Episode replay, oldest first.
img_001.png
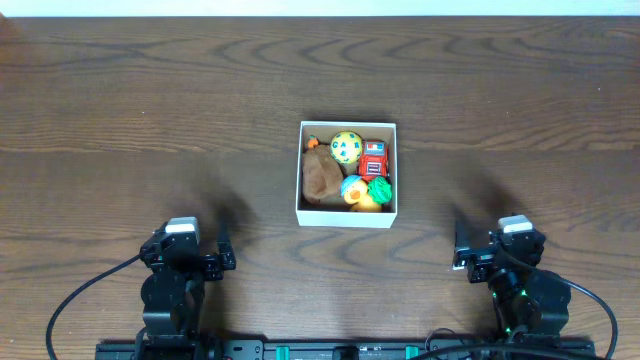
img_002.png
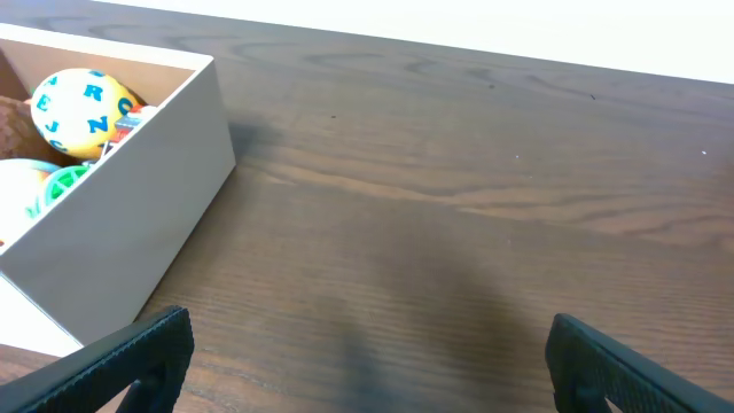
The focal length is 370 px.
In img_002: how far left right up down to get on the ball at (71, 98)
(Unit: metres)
Left by 0.200 metres, up by 0.033 metres
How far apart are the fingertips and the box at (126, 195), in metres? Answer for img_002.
0.174 metres
